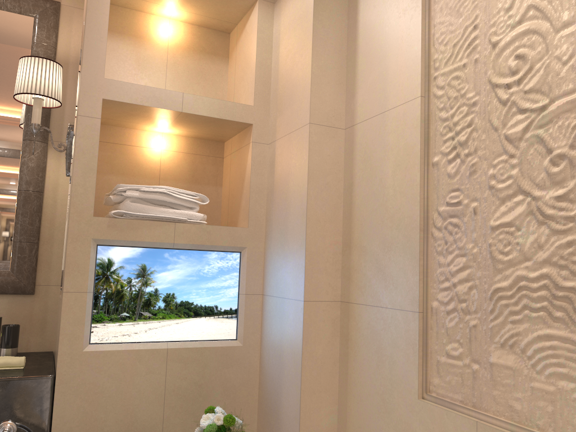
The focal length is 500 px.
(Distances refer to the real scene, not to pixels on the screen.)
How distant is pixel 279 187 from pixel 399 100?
0.62 meters

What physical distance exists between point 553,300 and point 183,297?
1.32m

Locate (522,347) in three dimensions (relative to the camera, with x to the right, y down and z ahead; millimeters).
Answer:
(536, 300, 1139)

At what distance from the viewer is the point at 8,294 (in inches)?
82.3

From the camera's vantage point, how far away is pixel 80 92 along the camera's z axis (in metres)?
1.83

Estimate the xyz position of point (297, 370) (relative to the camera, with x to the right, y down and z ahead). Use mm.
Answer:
(34, 541, 1743)

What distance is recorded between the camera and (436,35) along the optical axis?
149 centimetres

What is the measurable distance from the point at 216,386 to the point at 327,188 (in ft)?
2.94

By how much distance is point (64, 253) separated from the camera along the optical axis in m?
1.89

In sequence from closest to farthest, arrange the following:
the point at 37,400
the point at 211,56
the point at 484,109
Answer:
the point at 484,109 → the point at 37,400 → the point at 211,56

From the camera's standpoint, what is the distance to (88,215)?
1.81 meters

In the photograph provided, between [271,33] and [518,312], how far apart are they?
1580 mm

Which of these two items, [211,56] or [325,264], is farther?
[211,56]

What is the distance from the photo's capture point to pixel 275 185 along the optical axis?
2043 mm

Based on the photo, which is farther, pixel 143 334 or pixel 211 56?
pixel 211 56

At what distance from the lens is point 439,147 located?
145 centimetres

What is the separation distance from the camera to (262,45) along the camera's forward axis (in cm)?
217

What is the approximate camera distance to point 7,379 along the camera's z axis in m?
1.66

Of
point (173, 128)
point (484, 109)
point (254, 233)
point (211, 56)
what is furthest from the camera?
point (211, 56)

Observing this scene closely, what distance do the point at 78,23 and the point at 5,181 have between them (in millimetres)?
806

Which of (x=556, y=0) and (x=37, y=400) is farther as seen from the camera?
(x=37, y=400)

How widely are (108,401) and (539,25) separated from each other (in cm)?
177

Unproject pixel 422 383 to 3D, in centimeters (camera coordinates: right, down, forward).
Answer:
(38, 47, 141)
